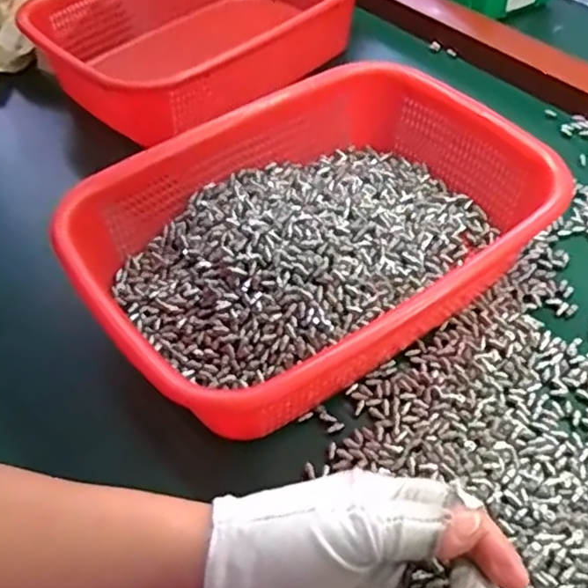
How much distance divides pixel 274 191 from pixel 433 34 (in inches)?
11.30

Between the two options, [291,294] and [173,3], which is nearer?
[291,294]

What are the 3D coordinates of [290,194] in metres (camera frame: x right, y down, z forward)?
(-0.003, -0.068, 0.449)

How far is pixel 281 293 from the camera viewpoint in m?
0.39

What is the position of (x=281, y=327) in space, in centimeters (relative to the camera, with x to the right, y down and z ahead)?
(-0.8, 2.0, 38.4)

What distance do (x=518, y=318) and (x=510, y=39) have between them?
0.34 m

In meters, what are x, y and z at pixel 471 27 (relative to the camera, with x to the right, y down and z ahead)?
(0.169, -0.253, 0.625)

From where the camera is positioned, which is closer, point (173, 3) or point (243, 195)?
point (243, 195)

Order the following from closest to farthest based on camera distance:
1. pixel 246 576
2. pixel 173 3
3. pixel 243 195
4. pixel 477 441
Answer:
pixel 246 576, pixel 477 441, pixel 243 195, pixel 173 3

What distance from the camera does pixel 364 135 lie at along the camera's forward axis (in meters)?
0.51

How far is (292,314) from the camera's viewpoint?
38.6 cm

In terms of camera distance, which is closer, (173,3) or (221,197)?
(221,197)

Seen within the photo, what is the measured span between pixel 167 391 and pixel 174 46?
0.51 meters

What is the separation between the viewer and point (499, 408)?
1.206 feet

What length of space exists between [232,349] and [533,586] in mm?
201

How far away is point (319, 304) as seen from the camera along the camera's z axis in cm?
38.9

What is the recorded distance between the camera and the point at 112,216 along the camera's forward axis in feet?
1.40

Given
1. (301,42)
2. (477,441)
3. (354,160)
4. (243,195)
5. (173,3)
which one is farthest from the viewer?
(173,3)

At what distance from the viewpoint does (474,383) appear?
37.7 cm

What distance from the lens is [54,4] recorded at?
591 mm

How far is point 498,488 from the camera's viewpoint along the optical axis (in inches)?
13.00

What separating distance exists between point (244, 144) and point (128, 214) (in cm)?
9.9

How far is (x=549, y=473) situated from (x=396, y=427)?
0.08 meters
